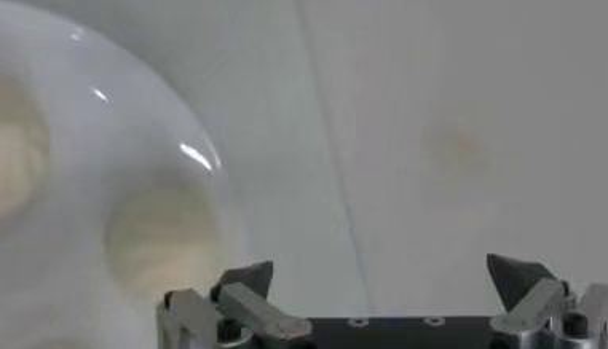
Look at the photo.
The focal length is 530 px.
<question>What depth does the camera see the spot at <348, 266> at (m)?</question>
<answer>0.57 m.</answer>
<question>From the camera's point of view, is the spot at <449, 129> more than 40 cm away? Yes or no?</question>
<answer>Yes.</answer>
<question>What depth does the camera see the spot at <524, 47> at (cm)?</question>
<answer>46 cm.</answer>
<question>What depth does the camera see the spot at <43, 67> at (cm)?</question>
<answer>34 cm.</answer>
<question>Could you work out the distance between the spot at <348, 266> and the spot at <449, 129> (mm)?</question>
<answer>181 mm.</answer>
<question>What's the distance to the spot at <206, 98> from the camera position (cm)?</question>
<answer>46 cm.</answer>
